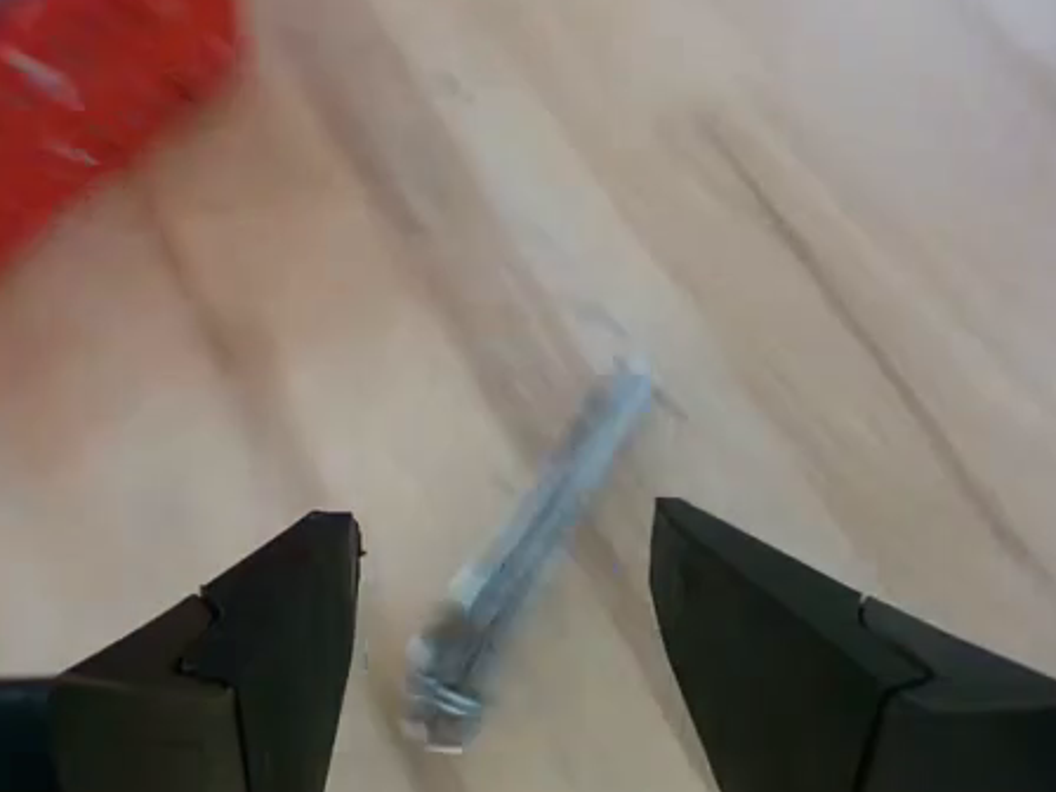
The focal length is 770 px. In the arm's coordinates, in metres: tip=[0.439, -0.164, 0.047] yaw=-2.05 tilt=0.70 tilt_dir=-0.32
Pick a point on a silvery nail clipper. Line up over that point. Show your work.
Silvery nail clipper: at (531, 538)
Where the gripper would land: (512, 559)
Gap right in the image ≈ 0.004 m
Gap up in the image ≈ 0.004 m
Image right, in the arm's axes = (cos(yaw), sin(yaw)) = (cos(-2.05), sin(-2.05)) = (-0.461, -0.887)
Image up, in the arm's axes = (-sin(yaw), cos(yaw)) = (0.887, -0.461)
Move = gap right * image right + gap up * image up = 0.004 * (-0.461, -0.887) + 0.004 * (0.887, -0.461) = (0.002, -0.005) m
New position = tip + move = (0.439, -0.164) + (0.002, -0.005) = (0.441, -0.169) m
Distance to move = sqrt(0.002^2 + (-0.005)^2) = 0.005 m
Already lined up (within 0.02 m)? 0.005 < 0.02, so yes
